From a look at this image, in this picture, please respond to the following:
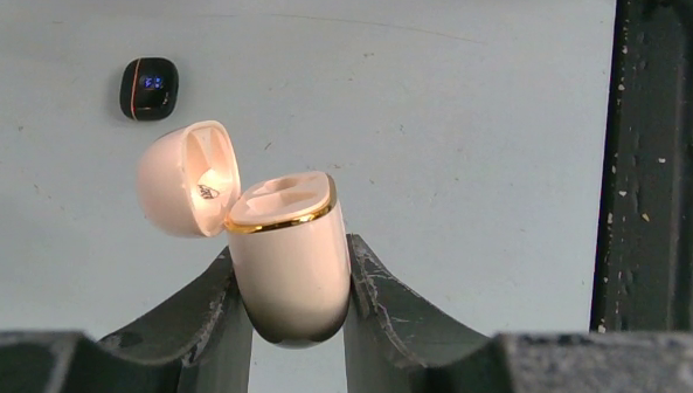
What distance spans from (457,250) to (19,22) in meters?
0.43

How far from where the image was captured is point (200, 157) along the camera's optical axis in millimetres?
106

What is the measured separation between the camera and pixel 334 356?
33.9 centimetres

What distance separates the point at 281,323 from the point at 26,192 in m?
0.38

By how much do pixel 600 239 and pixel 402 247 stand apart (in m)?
0.13

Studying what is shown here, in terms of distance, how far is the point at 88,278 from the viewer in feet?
1.18

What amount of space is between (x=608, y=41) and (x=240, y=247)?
0.40 meters

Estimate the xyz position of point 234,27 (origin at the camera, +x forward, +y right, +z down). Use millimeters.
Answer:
(418, -96, -144)

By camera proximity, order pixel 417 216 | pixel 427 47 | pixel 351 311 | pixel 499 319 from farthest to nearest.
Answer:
pixel 427 47
pixel 417 216
pixel 499 319
pixel 351 311

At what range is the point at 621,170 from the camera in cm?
36.8

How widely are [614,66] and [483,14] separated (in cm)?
10.7

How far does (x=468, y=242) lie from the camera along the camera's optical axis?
1.178 feet

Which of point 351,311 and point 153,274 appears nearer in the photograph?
point 351,311

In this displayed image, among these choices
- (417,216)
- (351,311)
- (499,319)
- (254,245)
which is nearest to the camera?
(254,245)

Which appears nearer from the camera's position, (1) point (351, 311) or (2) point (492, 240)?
(1) point (351, 311)

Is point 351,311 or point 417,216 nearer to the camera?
point 351,311

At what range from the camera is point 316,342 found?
10.1 centimetres

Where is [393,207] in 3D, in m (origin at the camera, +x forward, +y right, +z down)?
(0.368, 0.033, 0.008)

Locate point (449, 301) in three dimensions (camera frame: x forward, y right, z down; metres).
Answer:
(0.348, 0.068, 0.070)

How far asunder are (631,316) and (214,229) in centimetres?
32.5

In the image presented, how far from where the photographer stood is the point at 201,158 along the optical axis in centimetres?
10.7

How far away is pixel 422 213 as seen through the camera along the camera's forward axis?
14.41 inches

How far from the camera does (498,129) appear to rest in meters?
0.38
